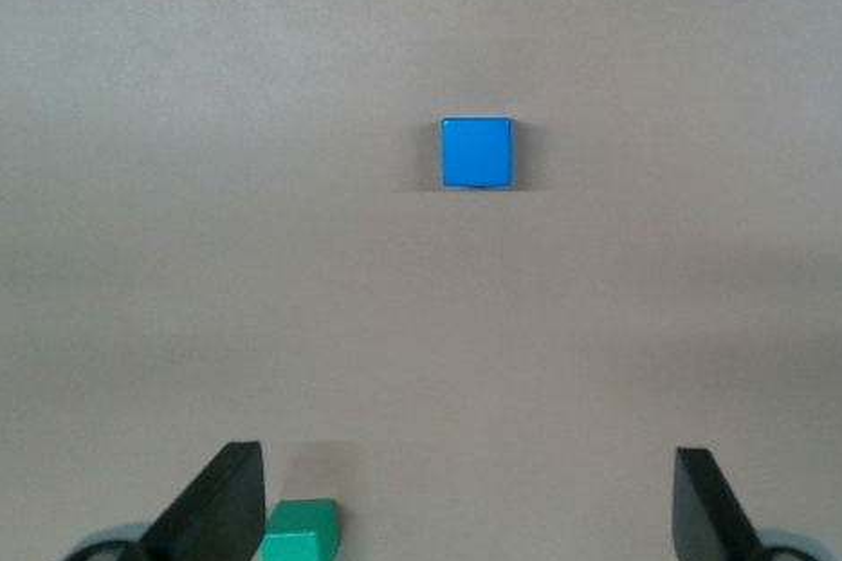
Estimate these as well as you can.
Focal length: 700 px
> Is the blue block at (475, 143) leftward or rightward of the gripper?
Should be left.
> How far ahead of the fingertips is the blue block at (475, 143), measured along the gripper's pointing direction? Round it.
Around 36 cm forward.
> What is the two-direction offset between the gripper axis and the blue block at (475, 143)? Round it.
Move the gripper 2 cm left and 7 cm up.
